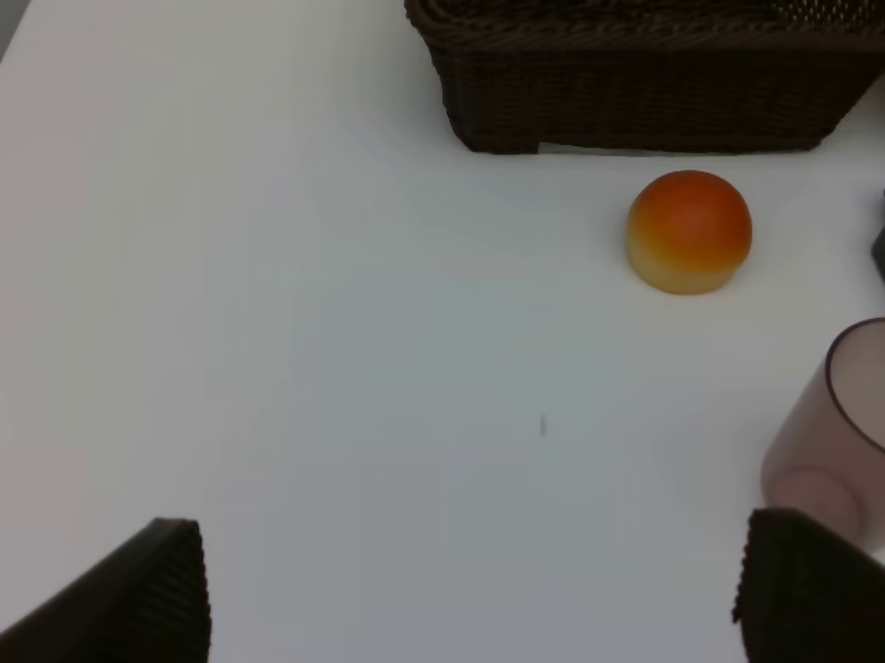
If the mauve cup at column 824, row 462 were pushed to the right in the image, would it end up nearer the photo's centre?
no
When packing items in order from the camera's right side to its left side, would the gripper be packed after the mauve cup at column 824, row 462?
yes
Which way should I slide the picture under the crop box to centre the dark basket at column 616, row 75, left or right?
left
